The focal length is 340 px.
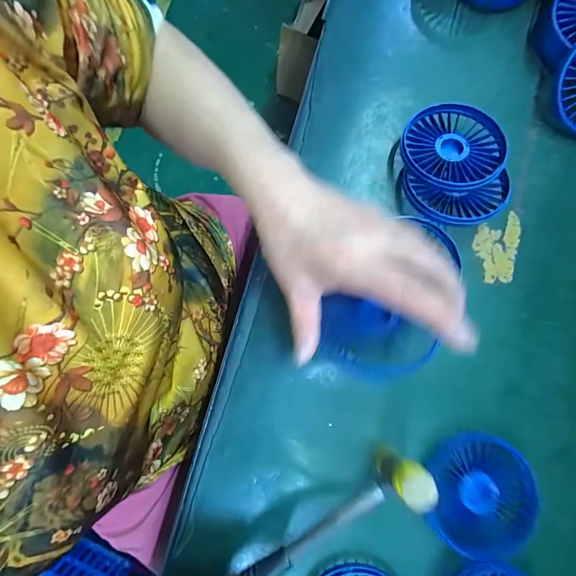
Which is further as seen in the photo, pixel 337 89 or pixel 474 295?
pixel 337 89

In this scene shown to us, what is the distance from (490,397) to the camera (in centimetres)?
28.1

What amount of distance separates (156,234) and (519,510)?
1.118ft

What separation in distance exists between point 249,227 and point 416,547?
0.418m

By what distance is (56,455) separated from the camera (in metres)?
0.183

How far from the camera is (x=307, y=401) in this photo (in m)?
0.285

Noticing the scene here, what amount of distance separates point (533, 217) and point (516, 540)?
0.895 ft

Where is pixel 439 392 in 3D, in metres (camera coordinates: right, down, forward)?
(0.125, 0.086, 0.278)

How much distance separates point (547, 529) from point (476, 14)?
481 mm

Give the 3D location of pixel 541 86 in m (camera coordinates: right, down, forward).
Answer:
(0.254, -0.202, 0.337)

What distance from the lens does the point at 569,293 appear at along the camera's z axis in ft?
1.007

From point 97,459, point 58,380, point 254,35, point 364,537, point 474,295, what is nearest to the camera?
point 58,380

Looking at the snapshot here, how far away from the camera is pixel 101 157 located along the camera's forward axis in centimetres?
19.9

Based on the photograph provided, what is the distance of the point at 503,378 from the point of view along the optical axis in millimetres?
285

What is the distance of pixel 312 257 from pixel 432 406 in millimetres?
170

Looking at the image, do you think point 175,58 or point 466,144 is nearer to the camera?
point 175,58

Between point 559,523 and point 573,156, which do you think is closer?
point 559,523

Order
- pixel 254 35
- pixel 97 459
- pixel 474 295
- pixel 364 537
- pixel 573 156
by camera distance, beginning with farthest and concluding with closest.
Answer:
1. pixel 254 35
2. pixel 573 156
3. pixel 474 295
4. pixel 364 537
5. pixel 97 459

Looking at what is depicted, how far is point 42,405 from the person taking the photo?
17.1 cm

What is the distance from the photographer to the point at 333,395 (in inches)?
11.19

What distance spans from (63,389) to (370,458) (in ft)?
0.746

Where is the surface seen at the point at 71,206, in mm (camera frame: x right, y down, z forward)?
(-113, -42, 175)

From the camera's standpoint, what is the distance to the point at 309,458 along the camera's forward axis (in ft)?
0.906
